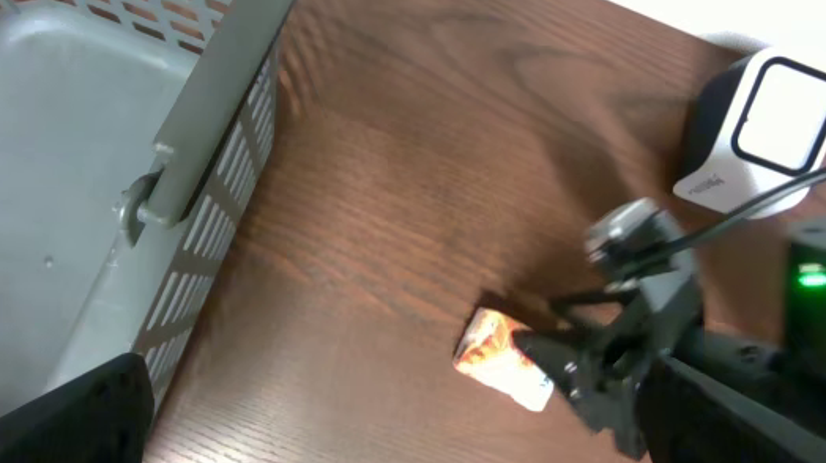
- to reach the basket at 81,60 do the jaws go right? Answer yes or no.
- No.
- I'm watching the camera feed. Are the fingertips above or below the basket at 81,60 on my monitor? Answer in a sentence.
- In the 2D image, the fingertips are below the basket at 81,60.
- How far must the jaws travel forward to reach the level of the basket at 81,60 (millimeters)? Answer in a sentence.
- Along the tool axis, the basket at 81,60 sits beyond the tool tip by 343 mm.
